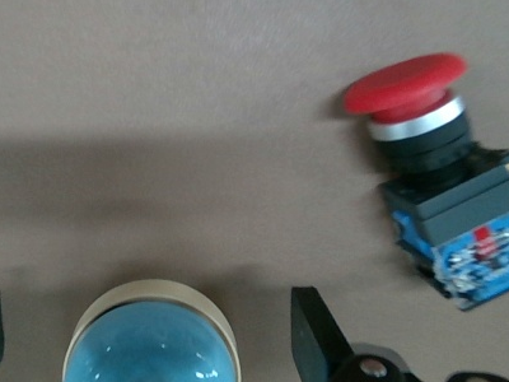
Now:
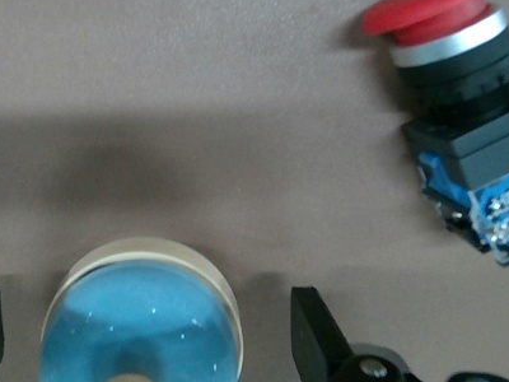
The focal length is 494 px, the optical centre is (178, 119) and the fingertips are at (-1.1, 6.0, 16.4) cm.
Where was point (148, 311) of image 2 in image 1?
[159, 347]
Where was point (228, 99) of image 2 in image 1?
[230, 159]
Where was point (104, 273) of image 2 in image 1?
[122, 313]
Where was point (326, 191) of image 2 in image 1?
[314, 241]
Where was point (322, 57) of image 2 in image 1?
[311, 126]
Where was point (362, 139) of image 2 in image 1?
[345, 196]
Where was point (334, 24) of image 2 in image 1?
[321, 97]
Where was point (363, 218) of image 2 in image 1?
[345, 264]
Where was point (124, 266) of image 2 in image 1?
[138, 308]
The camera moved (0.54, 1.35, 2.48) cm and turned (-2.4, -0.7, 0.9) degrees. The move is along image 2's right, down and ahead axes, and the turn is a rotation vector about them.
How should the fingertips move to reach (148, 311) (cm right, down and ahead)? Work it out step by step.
In image 1: (159, 347)
Lens distortion: small
With the camera's turn undone = (159, 347) rotated by (2.4, 0.7, -0.9) degrees = (169, 323)
Parallax in x = 169 - 148 = 21 px
Pixels from centre = 169 - 178 = -9 px
Depth = (focal length · move right - pixels from centre · move ahead) / parallax = (494 · 0.54 - (-9) · 2.48) / 21 = (266.76 - (-22.32)) / 21 = 289.08 / 21 = 13.8 cm
Right of the camera = (x - centre x) · depth / focal length = (148 - 178) · 13.8 / 494 = -0.8 cm
Down from the camera = (y - centre y) · depth / focal length = (311 - 119) · 13.8 / 494 = 5.4 cm
From the fingertips = (right, down, depth) - fingertips = (-0.8, 5.4, 13.8) - (-1.1, 6.0, 16.4) = (0.3, -0.6, -2.6) cm
Would the fingertips close on that exact spot? yes
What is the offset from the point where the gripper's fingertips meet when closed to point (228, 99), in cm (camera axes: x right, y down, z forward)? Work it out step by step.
In image 1: (230, 159)
Lens distortion: small
With the camera's turn undone = (230, 159) rotated by (2.4, 0.7, -0.9) degrees = (236, 137)
Parallax in y = 137 - 99 = 38 px
Pixels from centre = 137 - 119 = 18 px
Depth = (focal length · move down - pixels from centre · move ahead) / parallax = (494 · 1.35 - 18 · 2.48) / 38 = (666.9 - 44.64) / 38 = 622.26 / 38 = 16.4 cm
Right of the camera = (x - centre x) · depth / focal length = (228 - 178) · 16.4 / 494 = 1.7 cm
Down from the camera = (y - centre y) · depth / focal length = (99 - 119) · 16.4 / 494 = -0.7 cm
From the fingertips = (right, down, depth) - fingertips = (1.7, -0.7, 16.4) - (-1.1, 6.0, 16.4) = (2.8, -6.7, 0.0) cm
Would the fingertips close on that exact spot? no
